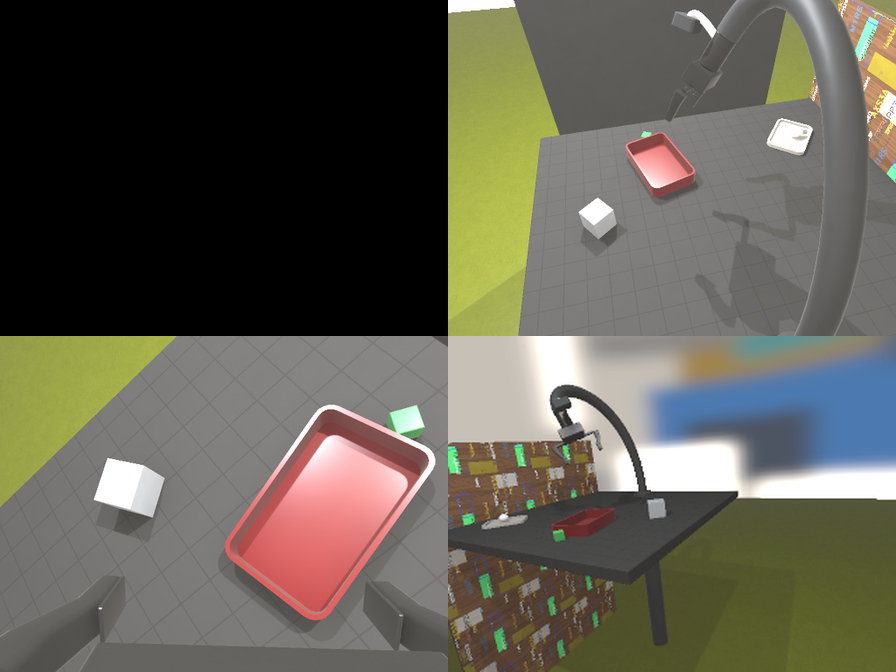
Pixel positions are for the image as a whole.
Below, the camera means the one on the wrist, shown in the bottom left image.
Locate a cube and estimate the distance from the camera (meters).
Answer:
(406,422), 0.328 meters

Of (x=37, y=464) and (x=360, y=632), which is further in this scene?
(x=37, y=464)

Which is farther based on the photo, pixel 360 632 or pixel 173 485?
pixel 173 485

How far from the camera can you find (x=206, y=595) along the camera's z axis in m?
0.38

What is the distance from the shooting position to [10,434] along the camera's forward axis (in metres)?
1.76

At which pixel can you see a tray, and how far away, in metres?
(327,508), 0.354 metres

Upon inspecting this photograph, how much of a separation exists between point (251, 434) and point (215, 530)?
0.12 meters

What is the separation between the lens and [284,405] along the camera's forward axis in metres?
0.40

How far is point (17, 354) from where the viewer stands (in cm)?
188.7

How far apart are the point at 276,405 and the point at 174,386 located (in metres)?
0.15

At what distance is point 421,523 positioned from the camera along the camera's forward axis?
32.8 cm

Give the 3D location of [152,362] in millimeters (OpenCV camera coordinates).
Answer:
(-102, -202, 471)

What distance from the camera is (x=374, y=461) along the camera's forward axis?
350 millimetres

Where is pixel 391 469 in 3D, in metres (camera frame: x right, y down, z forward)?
(0.169, -0.035, 0.343)

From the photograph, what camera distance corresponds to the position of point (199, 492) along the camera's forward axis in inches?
15.98

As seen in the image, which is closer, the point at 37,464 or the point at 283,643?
the point at 283,643

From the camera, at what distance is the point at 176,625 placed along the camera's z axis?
379mm

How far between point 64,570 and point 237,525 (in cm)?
25.8

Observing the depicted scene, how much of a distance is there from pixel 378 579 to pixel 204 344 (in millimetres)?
360
